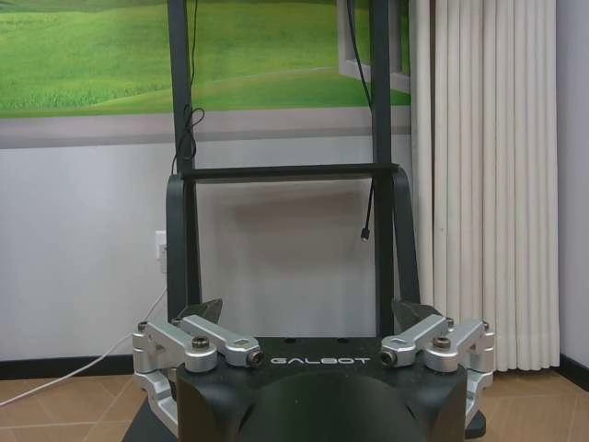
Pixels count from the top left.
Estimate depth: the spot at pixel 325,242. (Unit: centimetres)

108.7 centimetres, roughly.

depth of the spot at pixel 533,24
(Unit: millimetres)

Its depth is about 924 millimetres.

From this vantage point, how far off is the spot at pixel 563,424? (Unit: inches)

Somewhere near 31.7 inches.

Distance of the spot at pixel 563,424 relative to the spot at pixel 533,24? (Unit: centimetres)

Approximately 97.4 centimetres.

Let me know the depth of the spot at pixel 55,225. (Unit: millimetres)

Its depth is about 1049 millimetres.

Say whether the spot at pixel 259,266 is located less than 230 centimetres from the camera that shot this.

yes

